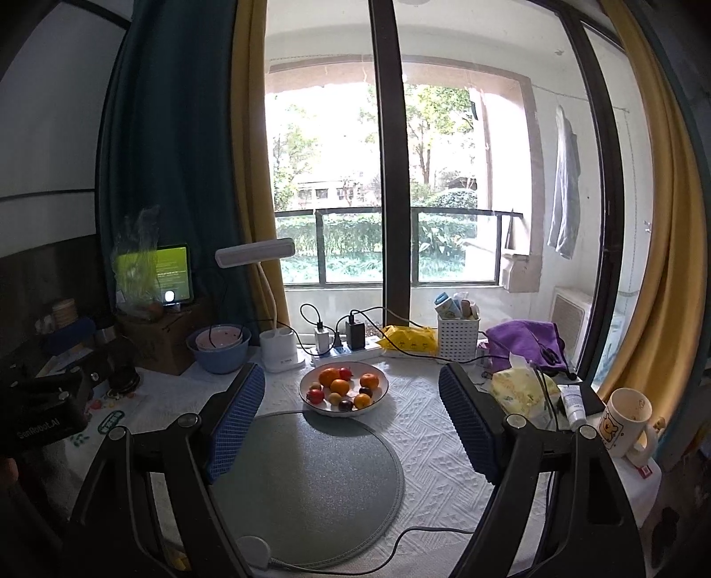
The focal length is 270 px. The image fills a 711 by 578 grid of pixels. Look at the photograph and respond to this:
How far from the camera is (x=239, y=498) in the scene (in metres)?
0.271

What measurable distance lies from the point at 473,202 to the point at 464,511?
158.9 centimetres

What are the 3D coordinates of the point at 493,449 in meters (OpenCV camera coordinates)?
(0.046, 0.051, 0.068)

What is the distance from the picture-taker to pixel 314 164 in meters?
0.714

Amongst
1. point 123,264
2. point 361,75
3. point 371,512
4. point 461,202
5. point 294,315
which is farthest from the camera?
point 461,202

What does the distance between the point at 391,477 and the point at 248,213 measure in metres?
0.593

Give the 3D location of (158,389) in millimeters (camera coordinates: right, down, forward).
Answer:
(-447, 229, 490)

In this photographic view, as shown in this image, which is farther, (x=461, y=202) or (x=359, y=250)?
(x=461, y=202)

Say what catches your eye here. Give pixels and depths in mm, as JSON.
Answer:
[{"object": "white basket", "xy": [457, 329], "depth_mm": 582}, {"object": "yellow packet", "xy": [409, 340], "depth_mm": 635}, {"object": "mat", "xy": [306, 484], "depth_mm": 309}, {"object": "blue bowl", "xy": [221, 362], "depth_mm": 559}, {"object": "purple cloth", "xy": [524, 340], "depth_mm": 525}, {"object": "white desk lamp", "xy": [277, 351], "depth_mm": 650}]

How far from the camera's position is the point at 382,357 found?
67.2cm

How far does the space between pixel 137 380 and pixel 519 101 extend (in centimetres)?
223.3

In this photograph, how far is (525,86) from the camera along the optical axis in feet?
3.685

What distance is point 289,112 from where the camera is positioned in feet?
2.182

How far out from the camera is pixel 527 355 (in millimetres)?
493

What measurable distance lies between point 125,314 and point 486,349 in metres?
0.898

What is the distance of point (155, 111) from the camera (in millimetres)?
498

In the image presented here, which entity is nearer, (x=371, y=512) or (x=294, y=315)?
(x=371, y=512)

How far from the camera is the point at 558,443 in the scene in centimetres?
6.1
